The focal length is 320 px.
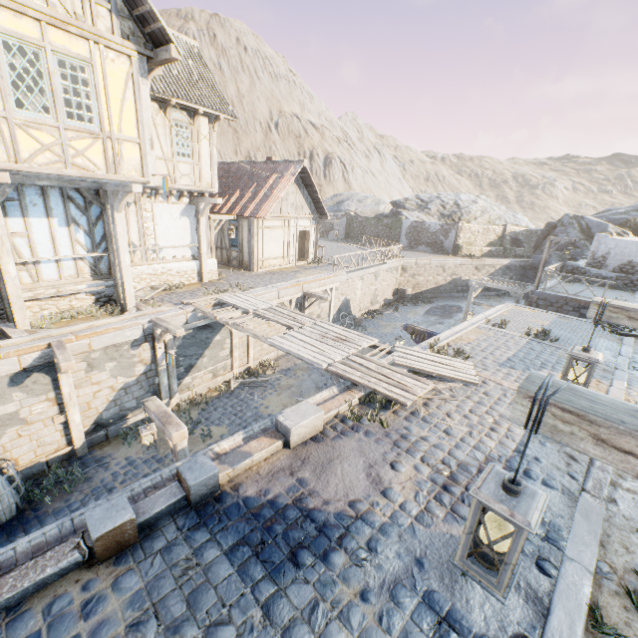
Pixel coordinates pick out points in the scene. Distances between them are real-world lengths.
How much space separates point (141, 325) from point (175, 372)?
7.13 feet

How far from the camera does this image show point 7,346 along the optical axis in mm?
7488

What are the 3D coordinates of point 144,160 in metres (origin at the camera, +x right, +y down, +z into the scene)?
(-4.72, -4.26, 8.60)

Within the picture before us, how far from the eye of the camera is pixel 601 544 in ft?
13.1

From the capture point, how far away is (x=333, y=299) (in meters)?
18.5

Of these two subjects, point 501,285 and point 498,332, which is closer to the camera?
point 498,332

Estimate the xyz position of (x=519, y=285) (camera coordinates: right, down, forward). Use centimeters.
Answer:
(1286, -214, 2042)

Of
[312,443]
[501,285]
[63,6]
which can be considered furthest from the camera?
[501,285]

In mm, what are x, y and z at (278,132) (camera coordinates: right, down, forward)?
(-8622, -39917, 68125)

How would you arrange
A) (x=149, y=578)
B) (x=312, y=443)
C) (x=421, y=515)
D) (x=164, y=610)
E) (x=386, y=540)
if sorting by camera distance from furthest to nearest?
(x=312, y=443)
(x=421, y=515)
(x=386, y=540)
(x=149, y=578)
(x=164, y=610)

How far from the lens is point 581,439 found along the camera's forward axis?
1.37 m

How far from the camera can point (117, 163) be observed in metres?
8.11

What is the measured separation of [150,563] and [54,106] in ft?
29.4

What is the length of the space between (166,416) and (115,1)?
931cm

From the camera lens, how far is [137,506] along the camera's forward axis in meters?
3.87

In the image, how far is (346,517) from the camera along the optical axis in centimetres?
409

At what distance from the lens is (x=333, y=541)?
3.79 m

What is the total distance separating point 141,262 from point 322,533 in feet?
40.8

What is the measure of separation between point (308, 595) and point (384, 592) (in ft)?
2.59

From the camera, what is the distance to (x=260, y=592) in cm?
325

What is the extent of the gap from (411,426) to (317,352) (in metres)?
2.95

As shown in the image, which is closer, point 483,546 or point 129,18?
point 483,546

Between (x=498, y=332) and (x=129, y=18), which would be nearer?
(x=129, y=18)
